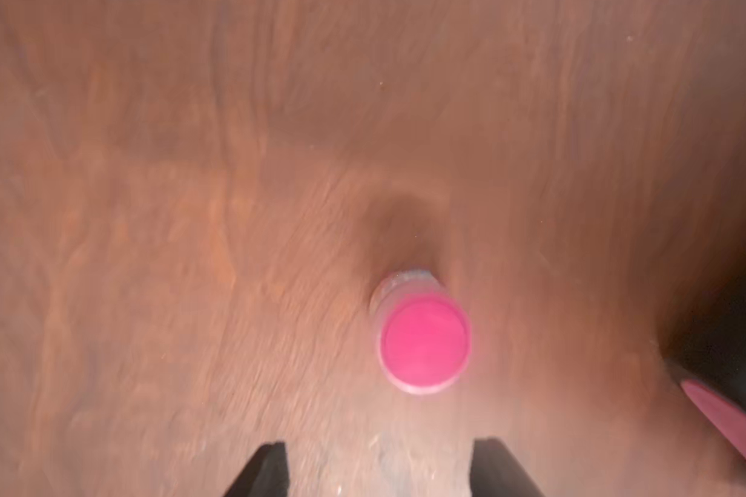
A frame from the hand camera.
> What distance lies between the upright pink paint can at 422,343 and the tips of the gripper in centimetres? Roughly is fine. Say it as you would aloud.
five centimetres
